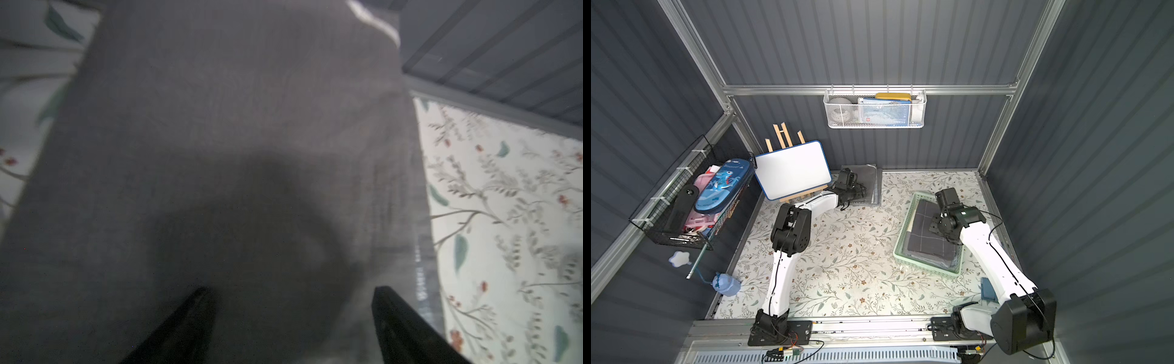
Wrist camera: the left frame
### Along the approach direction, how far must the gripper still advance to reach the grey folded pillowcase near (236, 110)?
5.0 cm

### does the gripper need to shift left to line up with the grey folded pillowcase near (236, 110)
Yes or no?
Yes

